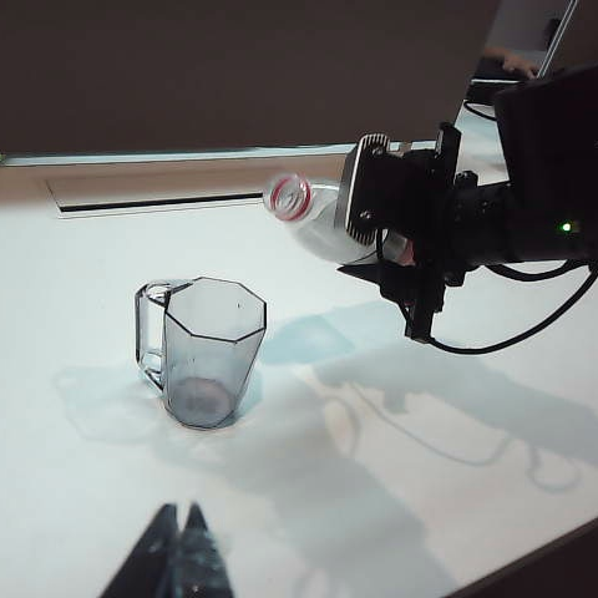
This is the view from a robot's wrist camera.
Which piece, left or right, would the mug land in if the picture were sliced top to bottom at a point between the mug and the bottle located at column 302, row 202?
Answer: left
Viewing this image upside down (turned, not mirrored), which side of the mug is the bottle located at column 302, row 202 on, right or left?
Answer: left
